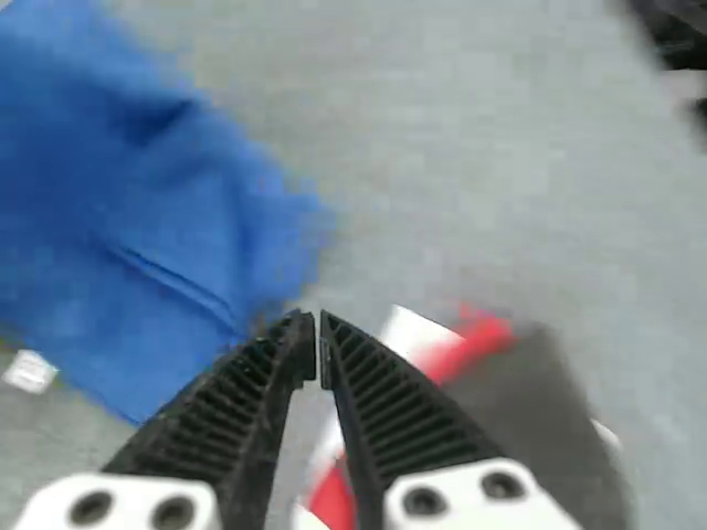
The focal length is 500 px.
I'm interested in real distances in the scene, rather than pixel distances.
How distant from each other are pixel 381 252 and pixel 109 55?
16.4cm

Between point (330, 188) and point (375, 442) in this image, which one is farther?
point (330, 188)

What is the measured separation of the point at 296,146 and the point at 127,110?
0.081m

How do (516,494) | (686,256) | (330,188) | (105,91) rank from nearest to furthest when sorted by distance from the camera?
(516,494) → (105,91) → (330,188) → (686,256)

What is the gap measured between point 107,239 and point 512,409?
222mm

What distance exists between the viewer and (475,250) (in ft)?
0.965

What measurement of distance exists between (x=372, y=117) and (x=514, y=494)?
227 mm

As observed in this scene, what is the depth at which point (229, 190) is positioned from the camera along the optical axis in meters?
0.253

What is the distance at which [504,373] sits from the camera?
273 millimetres

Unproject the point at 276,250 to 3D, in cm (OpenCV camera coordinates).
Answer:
(-3.7, -0.5, 26.2)

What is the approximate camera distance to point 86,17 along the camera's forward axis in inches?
9.15

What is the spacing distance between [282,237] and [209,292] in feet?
0.151

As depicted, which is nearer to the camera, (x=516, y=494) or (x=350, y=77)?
(x=516, y=494)

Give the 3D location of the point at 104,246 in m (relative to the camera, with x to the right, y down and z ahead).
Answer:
(-0.115, -0.007, 0.239)

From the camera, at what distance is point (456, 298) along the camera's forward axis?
0.959 feet

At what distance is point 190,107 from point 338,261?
107 millimetres

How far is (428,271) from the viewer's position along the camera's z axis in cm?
28.6

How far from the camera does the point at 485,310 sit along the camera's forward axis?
298mm

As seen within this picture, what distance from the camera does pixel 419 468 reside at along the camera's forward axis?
0.271 feet

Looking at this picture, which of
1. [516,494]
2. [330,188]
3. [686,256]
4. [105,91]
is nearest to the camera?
[516,494]

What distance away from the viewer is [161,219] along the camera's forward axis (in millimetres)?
245

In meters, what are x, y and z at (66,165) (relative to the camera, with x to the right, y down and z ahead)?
(-0.129, -0.044, 0.231)

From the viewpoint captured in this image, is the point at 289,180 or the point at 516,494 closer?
the point at 516,494
